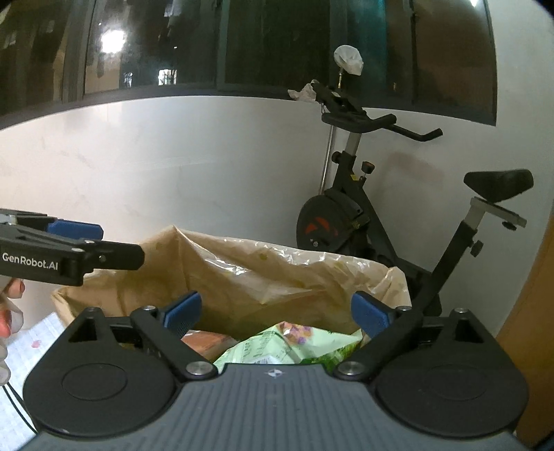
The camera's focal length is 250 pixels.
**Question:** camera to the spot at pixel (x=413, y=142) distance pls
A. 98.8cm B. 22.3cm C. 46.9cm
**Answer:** A

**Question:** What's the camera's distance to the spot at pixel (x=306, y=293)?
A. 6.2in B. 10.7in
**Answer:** B

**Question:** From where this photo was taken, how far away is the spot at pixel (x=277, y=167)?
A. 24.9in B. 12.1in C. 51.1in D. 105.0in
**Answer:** C

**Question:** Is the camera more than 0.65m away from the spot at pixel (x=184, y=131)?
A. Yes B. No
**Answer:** A

